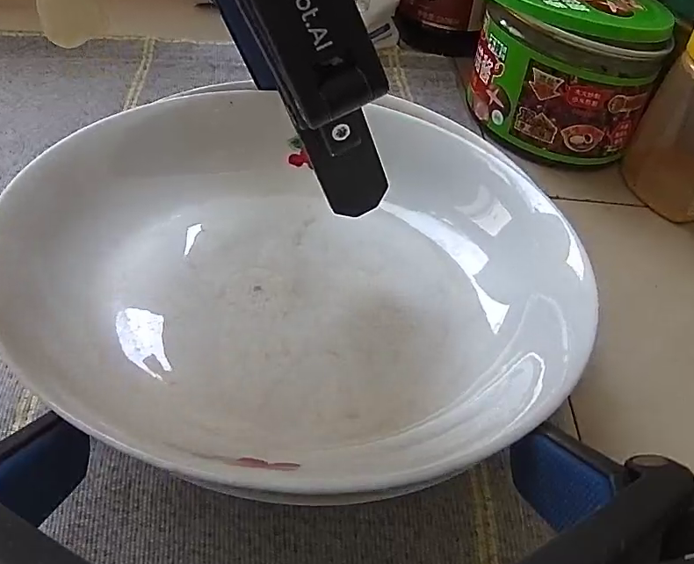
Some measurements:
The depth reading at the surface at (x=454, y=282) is 19.0 centimeters.
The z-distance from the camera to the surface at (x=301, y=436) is 15.9 centimeters.
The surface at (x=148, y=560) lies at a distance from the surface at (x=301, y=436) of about 5.9 centimeters.
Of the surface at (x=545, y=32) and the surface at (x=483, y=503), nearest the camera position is the surface at (x=483, y=503).
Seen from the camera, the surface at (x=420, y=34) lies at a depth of 37.9 centimeters.
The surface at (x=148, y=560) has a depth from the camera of 16.4 centimeters.
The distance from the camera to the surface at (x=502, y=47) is 29.6 centimeters.
